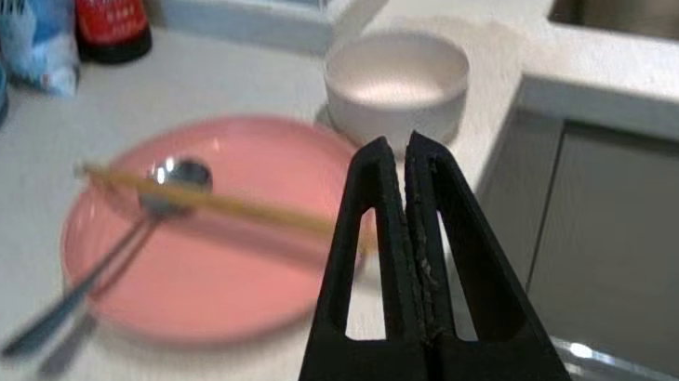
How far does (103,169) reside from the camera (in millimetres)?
420

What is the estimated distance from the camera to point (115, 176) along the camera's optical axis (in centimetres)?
41.6

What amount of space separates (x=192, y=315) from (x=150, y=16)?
0.43 m

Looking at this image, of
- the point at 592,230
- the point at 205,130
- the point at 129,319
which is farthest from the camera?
the point at 592,230

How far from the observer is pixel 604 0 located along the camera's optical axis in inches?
36.87

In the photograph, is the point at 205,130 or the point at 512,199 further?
the point at 512,199

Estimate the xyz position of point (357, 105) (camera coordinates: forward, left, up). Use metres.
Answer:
(0.444, -0.013, 0.063)

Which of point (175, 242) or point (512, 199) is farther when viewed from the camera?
point (512, 199)

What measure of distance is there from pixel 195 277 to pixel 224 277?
19 mm

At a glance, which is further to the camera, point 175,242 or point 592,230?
point 592,230

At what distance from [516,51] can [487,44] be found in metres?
0.03

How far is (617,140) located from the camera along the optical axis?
57.0 cm

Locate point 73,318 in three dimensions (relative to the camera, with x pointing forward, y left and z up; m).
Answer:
(0.367, 0.160, -0.077)

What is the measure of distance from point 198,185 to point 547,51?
0.35 m

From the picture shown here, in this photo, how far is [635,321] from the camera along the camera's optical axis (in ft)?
2.34

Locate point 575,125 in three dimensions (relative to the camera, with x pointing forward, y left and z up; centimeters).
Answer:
(57.8, -22.6, 6.2)

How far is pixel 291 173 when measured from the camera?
0.45 metres

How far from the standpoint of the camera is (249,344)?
1.141 feet

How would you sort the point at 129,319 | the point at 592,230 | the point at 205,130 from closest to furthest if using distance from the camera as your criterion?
the point at 129,319, the point at 205,130, the point at 592,230

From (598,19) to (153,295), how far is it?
0.86 m

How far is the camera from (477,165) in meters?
0.46

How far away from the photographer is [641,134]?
1.826 ft

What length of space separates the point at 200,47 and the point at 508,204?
373mm
